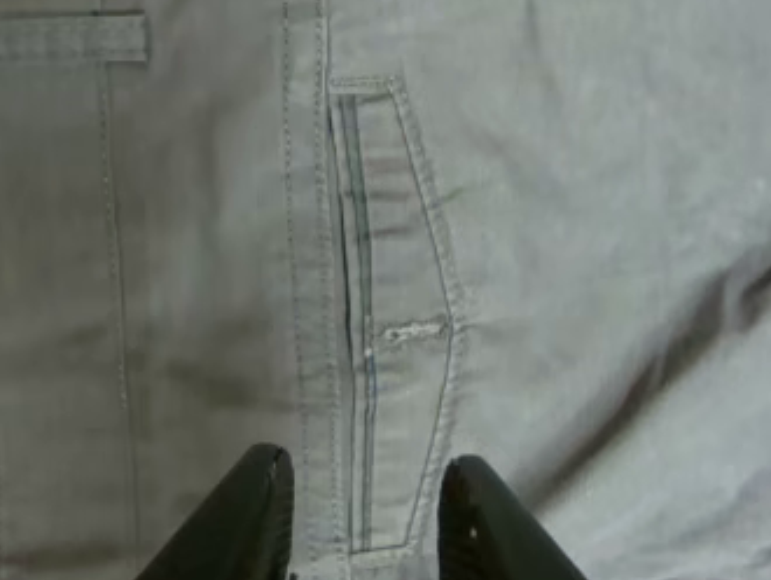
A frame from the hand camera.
How far apart are the fingertips and the grey garment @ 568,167, in m? Answer: around 0.135 meters
hand lined up w/ the stitched pocket @ 398,319 to within 0.023 meters? Reply YES or NO. Answer: NO
fingertips to the stitched pocket @ 398,319, forward component along the gripper's pointing direction only, in m? Answer: around 0.104 meters
